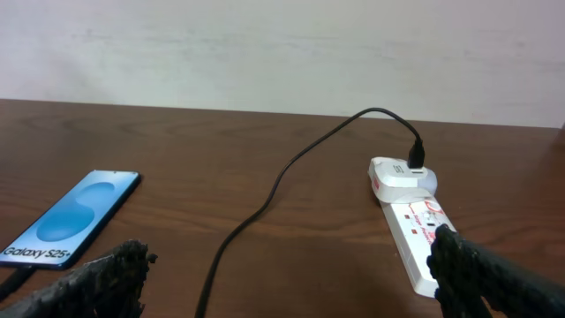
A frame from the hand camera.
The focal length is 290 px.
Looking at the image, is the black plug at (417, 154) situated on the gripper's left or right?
right
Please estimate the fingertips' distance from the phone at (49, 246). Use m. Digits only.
0.307
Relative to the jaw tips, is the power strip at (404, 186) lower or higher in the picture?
higher
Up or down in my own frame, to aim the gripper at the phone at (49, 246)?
down
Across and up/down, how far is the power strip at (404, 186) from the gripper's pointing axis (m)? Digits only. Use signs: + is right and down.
(0.145, 0.100)
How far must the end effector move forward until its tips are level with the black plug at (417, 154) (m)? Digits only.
0.245
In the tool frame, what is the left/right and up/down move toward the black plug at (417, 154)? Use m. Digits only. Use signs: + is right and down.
(0.164, 0.068)
